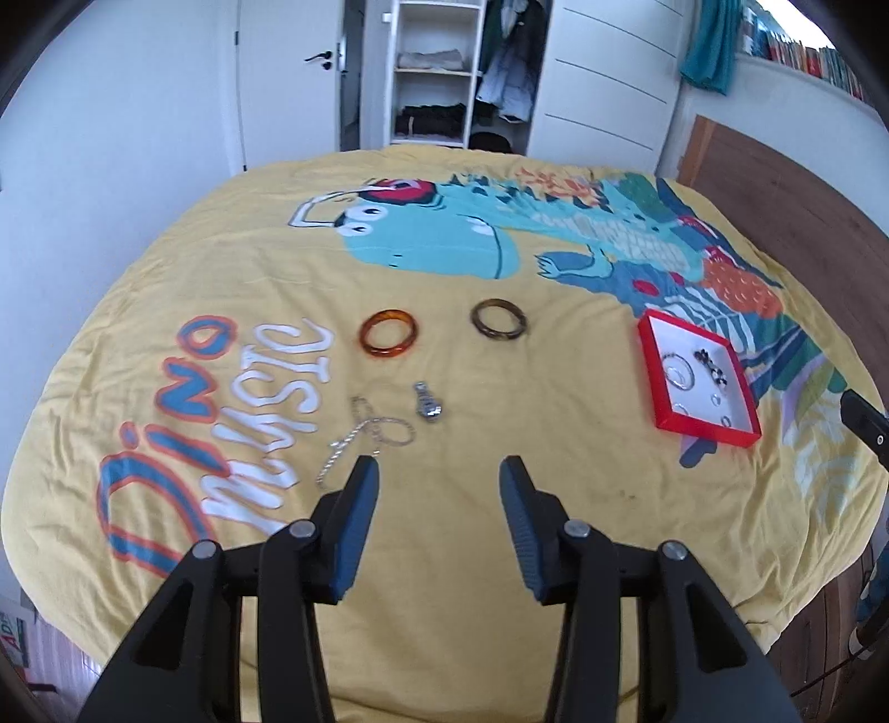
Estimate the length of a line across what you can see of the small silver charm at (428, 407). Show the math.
Actual size ~ 4.2 cm
Edge pixels: (415, 390), (437, 419)
Apparent size = sqrt((437 - 415)**2 + (419 - 390)**2) = 36 px
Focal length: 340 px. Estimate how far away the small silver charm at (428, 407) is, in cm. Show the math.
Depth = focal length * actual size / apparent size = 340 * 4.2 / 36 = 39.7 cm
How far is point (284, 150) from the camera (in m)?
1.566
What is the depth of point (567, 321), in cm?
48.4
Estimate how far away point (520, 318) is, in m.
0.476
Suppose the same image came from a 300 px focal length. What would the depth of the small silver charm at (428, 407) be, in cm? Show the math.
Depth = focal length * actual size / apparent size = 300 * 4.2 / 36 = 35.0 cm
